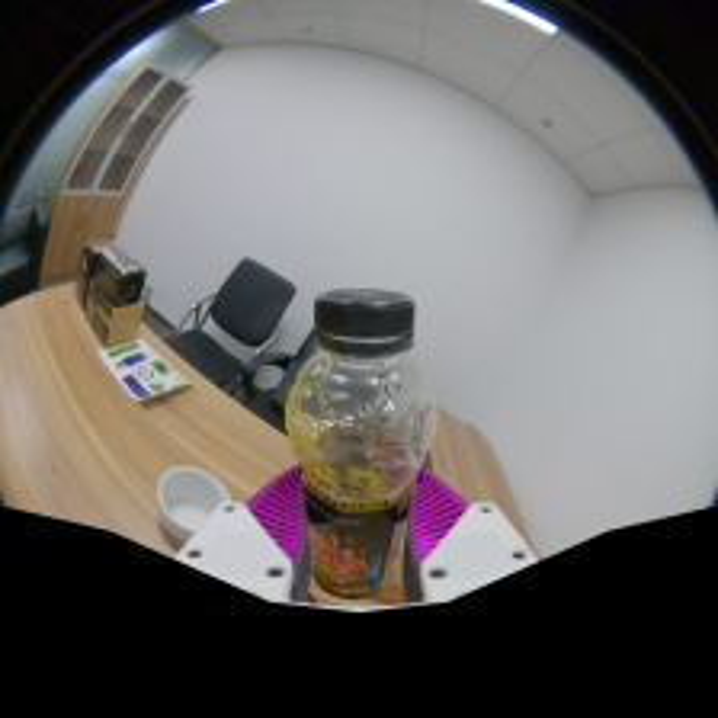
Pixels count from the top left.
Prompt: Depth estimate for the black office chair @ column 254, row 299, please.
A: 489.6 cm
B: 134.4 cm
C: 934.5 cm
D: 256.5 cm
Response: B

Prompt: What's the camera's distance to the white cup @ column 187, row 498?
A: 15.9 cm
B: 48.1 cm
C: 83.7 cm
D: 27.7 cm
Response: D

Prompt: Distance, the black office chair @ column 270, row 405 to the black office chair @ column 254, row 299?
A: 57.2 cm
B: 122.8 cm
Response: A

